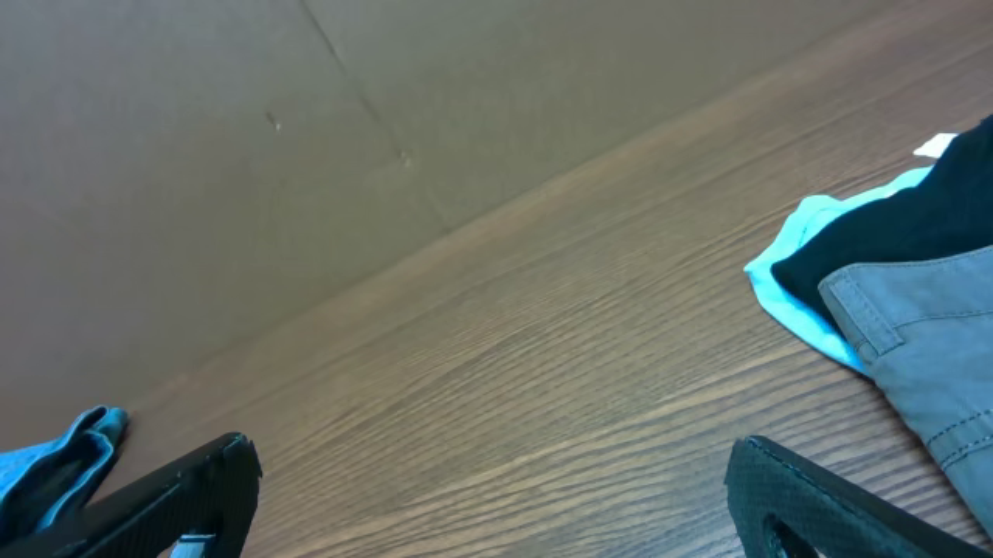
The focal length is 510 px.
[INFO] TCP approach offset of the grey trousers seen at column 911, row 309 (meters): 0.14
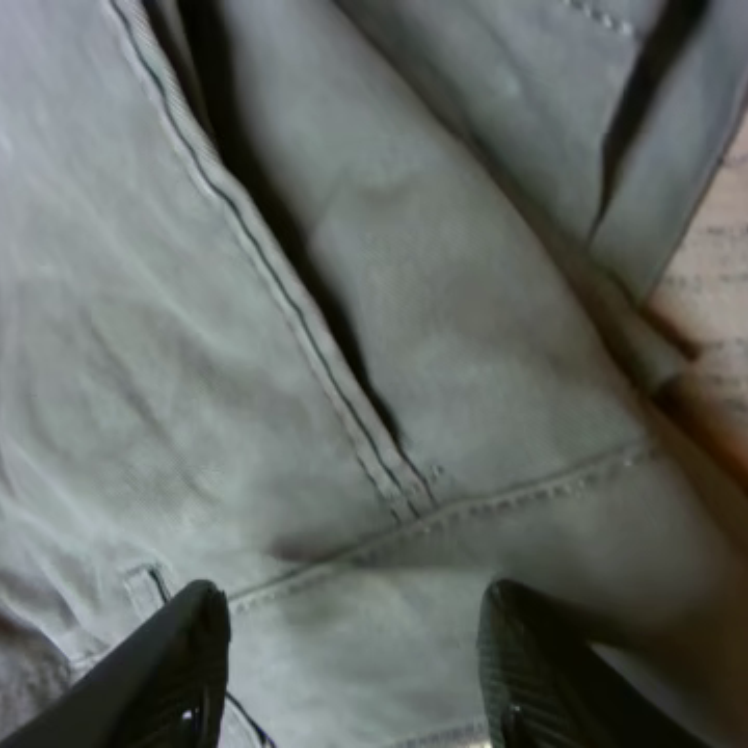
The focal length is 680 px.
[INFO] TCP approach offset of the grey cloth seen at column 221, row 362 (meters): 0.05
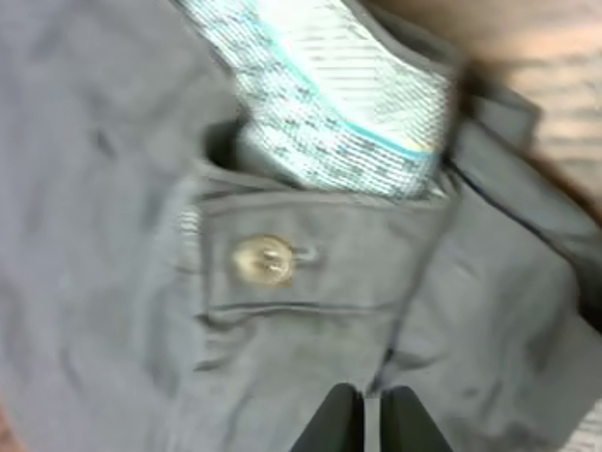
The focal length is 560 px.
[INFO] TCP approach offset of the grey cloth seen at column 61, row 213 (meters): 0.15
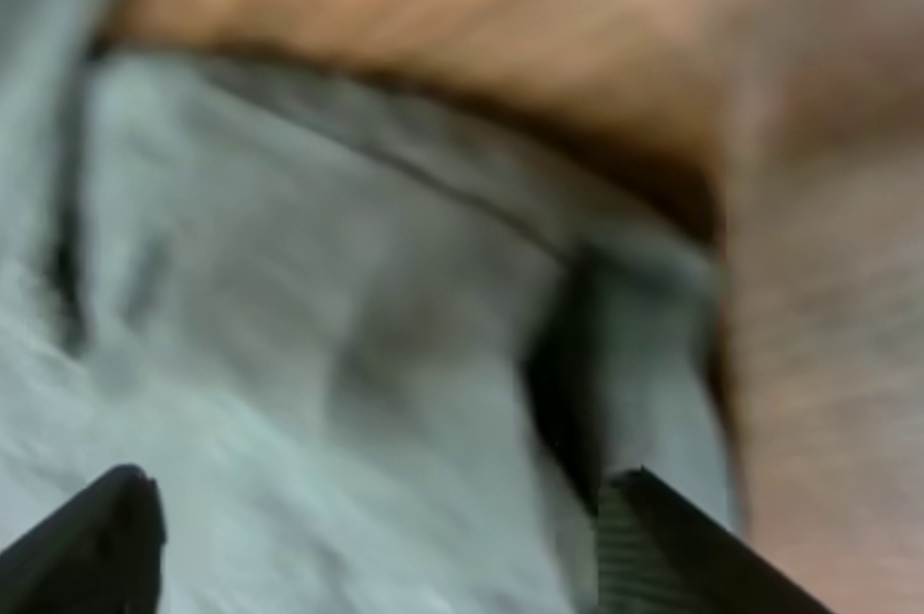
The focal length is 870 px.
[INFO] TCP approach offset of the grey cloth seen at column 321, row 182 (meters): 0.08
